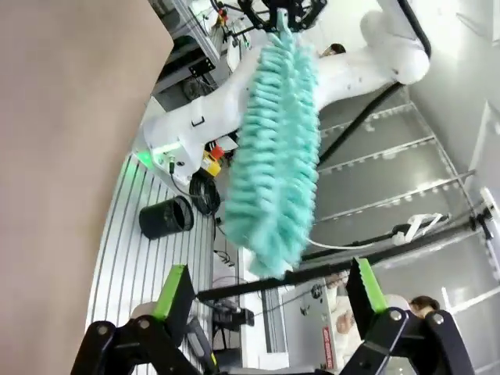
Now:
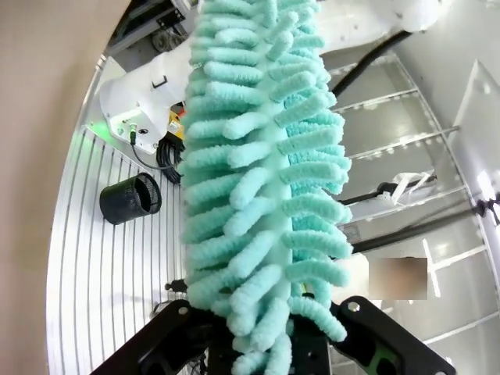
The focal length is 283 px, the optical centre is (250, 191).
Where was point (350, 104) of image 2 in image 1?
[369, 154]
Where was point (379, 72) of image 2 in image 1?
[397, 121]
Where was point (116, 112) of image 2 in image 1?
[158, 144]
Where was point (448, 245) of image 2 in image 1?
[466, 289]
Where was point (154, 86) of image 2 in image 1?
[193, 124]
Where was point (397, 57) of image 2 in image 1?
[414, 105]
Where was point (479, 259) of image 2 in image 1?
[496, 301]
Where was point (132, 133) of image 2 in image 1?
[171, 163]
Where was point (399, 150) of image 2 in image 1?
[417, 197]
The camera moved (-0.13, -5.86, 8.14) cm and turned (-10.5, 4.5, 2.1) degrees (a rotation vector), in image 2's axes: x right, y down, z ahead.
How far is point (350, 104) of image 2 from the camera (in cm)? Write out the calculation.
In image 1: (369, 154)
Lens distortion: too large to triangulate
Depth: about 282.4 cm
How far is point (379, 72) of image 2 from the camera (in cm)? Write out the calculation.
In image 1: (397, 121)
Lens distortion: too large to triangulate
Depth: about 280.5 cm
